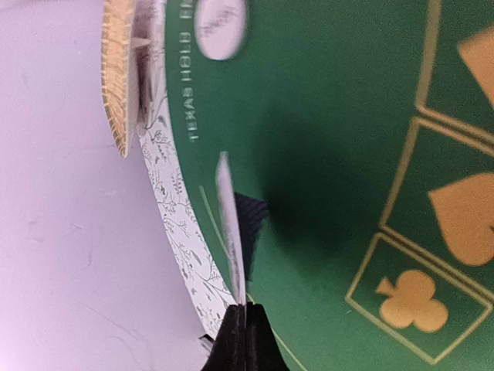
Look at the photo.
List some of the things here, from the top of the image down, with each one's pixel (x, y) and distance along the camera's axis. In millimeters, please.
1. green poker mat: [365, 129]; 86 mm
2. white floral tablecloth: [210, 296]; 287 mm

